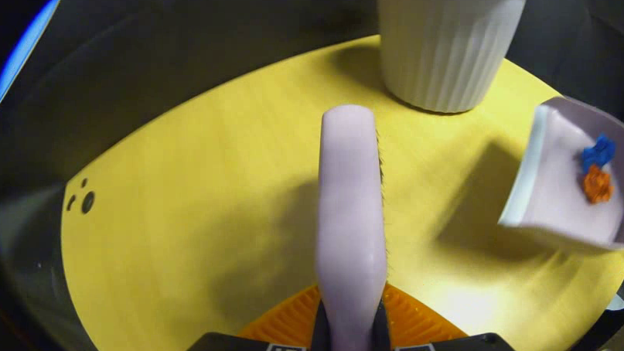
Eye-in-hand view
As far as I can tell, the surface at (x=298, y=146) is thirteen inches from the camera.
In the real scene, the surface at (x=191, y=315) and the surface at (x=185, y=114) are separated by fifteen inches, point to point.
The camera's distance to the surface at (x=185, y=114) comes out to sixteen inches.
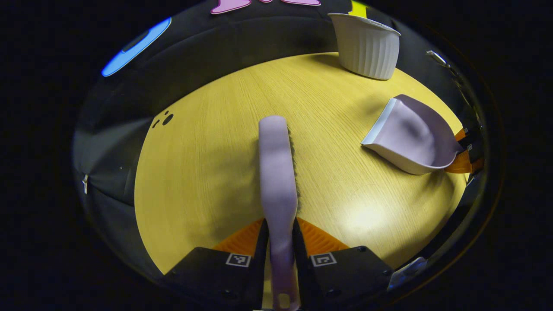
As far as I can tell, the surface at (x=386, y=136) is seven inches from the camera.
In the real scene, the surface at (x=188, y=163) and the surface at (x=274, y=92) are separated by ten inches, point to point.
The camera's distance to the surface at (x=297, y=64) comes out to thirteen inches.
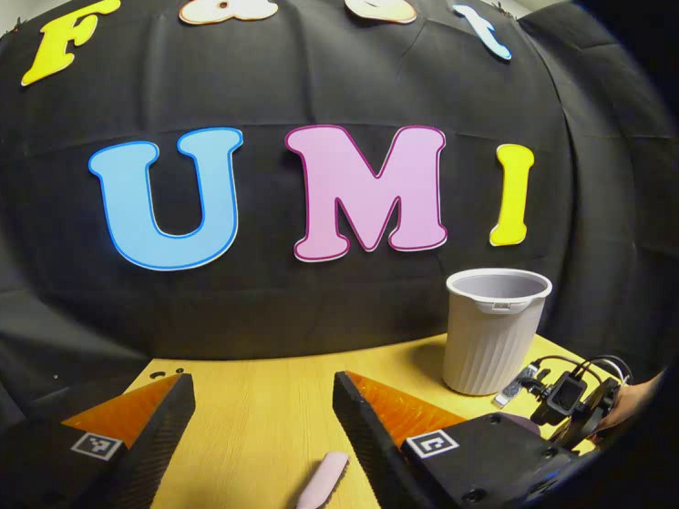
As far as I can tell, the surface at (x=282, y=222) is twenty-two inches from the camera.
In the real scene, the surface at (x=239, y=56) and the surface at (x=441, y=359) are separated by thirty-five inches, point to point.
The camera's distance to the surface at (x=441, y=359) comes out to twenty-six inches.
